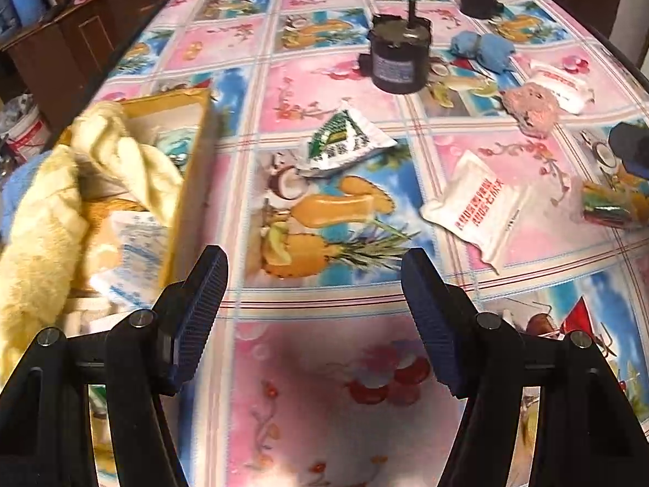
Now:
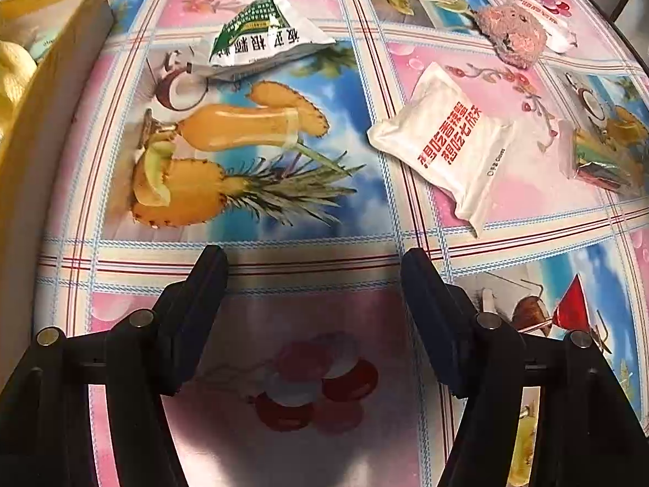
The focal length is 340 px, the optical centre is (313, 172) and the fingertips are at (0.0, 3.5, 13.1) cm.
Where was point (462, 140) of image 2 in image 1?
[487, 207]
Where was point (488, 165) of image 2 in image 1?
[507, 223]
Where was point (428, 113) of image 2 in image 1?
[463, 190]
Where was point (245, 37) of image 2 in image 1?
[332, 145]
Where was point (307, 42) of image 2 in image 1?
[376, 146]
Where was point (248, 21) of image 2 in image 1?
[333, 133]
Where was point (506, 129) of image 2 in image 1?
[523, 193]
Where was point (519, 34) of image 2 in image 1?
[535, 110]
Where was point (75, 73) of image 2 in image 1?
[202, 169]
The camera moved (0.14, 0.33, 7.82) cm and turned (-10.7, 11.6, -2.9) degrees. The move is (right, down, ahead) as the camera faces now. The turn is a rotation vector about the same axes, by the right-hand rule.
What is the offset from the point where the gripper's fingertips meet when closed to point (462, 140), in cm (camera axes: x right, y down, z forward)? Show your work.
In image 1: (487, 207)
Lens distortion: too large to triangulate
Depth ~ 15.4 cm
Right of the camera ~ 7.3 cm
Down from the camera ~ -1.6 cm
Offset = (right, down, depth) - fingertips = (7.3, -1.6, 15.4) - (0.0, 3.5, 13.1) = (7.3, -5.1, 2.3) cm
Between the fingers? no
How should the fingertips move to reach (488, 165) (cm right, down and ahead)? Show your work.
In image 1: (507, 223)
Lens distortion: too large to triangulate
Depth ~ 15.0 cm
Right of the camera ~ 8.5 cm
Down from the camera ~ -0.3 cm
Offset = (right, down, depth) - fingertips = (8.5, -0.3, 15.0) - (0.0, 3.5, 13.1) = (8.5, -3.8, 1.9) cm
Between the fingers? no
